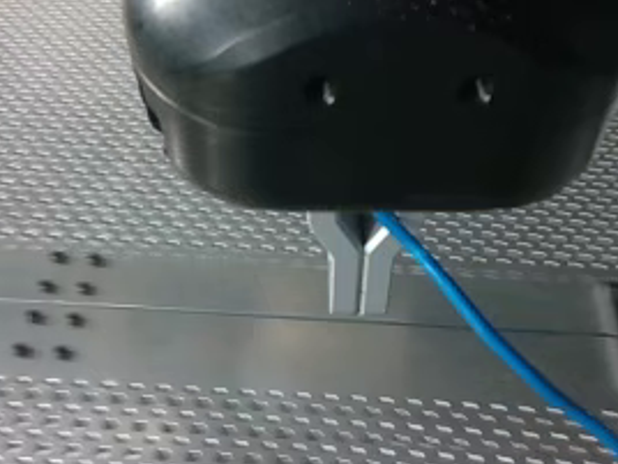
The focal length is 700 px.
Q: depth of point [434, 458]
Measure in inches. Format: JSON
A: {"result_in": 18.4}
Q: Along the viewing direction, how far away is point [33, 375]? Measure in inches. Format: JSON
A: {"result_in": 19.7}
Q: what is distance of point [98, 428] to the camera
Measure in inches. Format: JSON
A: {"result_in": 18.7}
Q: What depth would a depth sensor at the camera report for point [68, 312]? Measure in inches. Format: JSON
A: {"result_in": 21.2}
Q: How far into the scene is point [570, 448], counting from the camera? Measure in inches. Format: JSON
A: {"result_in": 18.7}
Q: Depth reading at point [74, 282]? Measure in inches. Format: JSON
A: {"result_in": 22.0}
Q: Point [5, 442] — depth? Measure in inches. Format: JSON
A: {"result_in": 18.3}
